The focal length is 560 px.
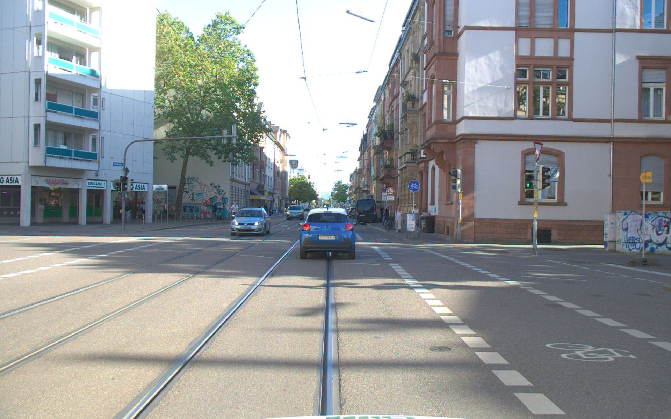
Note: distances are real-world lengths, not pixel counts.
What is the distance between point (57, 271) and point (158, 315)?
6614mm

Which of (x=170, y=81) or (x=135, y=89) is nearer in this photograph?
(x=135, y=89)

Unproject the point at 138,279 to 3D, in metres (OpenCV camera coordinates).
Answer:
(-4.20, 1.45, 11.68)

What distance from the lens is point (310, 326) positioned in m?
7.44

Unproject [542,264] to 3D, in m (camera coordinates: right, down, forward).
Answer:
(6.02, 1.67, 16.86)

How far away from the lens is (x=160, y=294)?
9764mm

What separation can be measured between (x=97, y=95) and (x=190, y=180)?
21.2 m

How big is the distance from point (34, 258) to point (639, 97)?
84.7 feet

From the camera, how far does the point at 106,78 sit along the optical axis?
139 ft

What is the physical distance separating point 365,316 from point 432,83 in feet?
79.2

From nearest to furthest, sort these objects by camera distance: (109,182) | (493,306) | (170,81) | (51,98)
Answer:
(493,306) → (51,98) → (109,182) → (170,81)

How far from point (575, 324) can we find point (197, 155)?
49559mm

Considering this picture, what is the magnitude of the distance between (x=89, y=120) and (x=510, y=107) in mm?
29548

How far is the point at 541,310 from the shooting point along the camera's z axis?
868 centimetres

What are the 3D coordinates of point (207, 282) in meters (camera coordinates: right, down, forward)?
(-2.67, 1.46, 11.32)

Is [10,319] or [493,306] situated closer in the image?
[10,319]

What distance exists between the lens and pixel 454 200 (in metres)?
28.5

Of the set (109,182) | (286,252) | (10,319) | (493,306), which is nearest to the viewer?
(10,319)

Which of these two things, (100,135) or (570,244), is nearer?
(570,244)

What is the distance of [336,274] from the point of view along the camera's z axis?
1324 centimetres

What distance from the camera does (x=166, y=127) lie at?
61.9 meters

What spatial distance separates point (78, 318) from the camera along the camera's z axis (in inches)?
299

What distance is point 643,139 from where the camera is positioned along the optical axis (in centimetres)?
2648
